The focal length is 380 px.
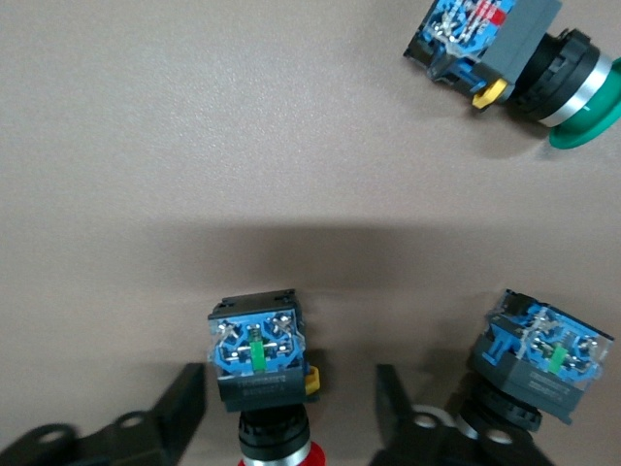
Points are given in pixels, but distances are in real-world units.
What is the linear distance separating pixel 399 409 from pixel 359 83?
124mm

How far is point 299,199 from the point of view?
161 mm

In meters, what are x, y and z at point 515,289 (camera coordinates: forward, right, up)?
(0.172, 0.093, -0.024)

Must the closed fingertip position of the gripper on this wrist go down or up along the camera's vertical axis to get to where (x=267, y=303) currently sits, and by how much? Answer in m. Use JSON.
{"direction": "up", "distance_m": 0.036}

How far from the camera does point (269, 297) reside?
0.159 metres

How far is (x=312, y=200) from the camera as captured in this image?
161mm

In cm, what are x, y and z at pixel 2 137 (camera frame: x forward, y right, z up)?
(15.1, -12.6, 4.1)

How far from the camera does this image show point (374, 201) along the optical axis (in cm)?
16.3

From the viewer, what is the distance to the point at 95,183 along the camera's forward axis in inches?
6.12

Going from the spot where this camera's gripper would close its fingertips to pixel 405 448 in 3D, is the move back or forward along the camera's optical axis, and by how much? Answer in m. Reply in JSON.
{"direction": "back", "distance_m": 0.070}

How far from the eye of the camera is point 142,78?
15.0 centimetres

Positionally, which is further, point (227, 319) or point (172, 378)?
point (172, 378)

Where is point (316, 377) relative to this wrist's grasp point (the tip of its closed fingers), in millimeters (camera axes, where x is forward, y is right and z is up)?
(-12, 12, 5)

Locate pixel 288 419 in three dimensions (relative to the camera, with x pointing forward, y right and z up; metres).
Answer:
(0.153, -0.010, -0.075)

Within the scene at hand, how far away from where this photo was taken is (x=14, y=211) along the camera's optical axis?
0.156 m

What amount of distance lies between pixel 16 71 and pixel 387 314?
0.183 metres

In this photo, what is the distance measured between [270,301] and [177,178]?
6.4 centimetres

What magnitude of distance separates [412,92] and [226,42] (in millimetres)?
79

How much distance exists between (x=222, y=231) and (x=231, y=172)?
0.083 ft

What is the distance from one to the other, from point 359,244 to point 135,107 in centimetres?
10.9

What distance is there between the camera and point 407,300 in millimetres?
170

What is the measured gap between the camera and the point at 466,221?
0.166m

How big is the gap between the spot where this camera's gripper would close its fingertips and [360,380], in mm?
34
